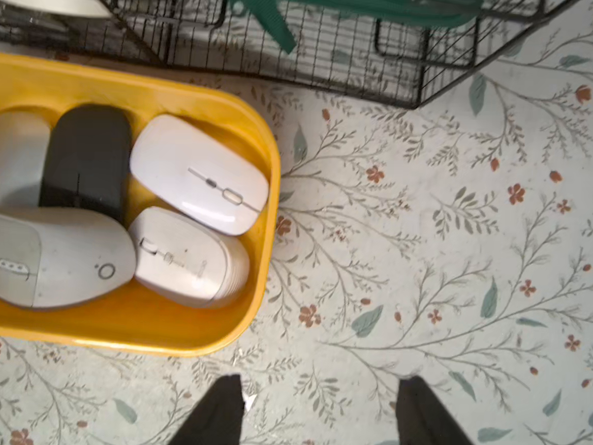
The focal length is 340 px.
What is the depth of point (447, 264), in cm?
30.7
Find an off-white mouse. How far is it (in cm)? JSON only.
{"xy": [193, 265], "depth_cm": 26.2}
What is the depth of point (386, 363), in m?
0.30
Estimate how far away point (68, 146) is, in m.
0.26
